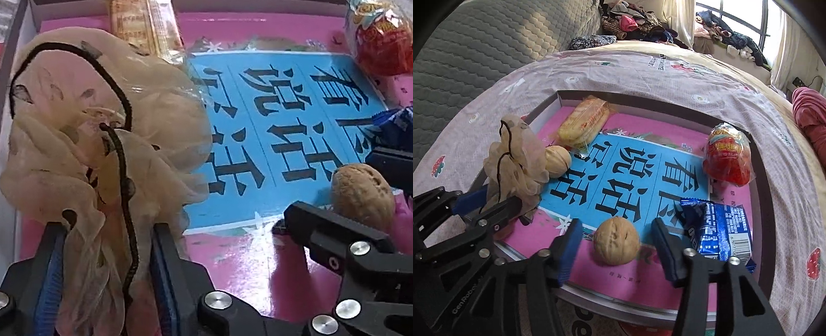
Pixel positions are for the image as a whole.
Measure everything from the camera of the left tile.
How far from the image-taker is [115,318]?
103 mm

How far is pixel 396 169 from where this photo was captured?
0.162 m

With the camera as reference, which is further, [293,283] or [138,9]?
[138,9]

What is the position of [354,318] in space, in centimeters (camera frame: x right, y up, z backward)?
(4.0, -3.8, -8.0)

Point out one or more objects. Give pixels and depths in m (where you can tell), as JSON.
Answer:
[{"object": "beige mesh drawstring pouch", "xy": [100, 127]}, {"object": "wrapped biscuit pack", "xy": [142, 19], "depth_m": 0.186}, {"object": "red snack bag", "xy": [382, 36], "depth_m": 0.204}]

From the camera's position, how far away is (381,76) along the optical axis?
0.788 feet

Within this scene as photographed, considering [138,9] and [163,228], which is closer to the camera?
[163,228]

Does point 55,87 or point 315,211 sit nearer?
point 55,87

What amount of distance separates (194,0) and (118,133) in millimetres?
174

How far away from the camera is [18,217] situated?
5.20 inches

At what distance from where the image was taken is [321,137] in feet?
0.633

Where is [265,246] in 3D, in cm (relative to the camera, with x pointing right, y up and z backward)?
(2.7, -3.4, -15.2)

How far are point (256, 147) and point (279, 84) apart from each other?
0.179 ft

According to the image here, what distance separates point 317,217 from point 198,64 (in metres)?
0.120

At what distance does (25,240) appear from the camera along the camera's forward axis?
0.424ft

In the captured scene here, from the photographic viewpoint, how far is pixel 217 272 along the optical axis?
14.1cm

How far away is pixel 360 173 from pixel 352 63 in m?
0.126

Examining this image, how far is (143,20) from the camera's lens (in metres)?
0.186
